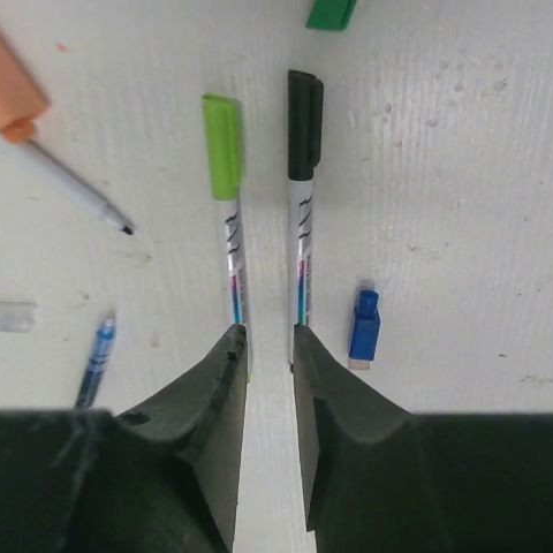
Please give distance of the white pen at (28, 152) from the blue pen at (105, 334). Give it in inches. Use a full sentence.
The distance of the white pen at (28, 152) from the blue pen at (105, 334) is about 3.7 inches.
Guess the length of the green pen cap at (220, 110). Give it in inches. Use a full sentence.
Measured end to end, the green pen cap at (220, 110) is approximately 1.6 inches.
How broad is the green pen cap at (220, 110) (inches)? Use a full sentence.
To fit around the green pen cap at (220, 110), the fingers should spread 0.5 inches.
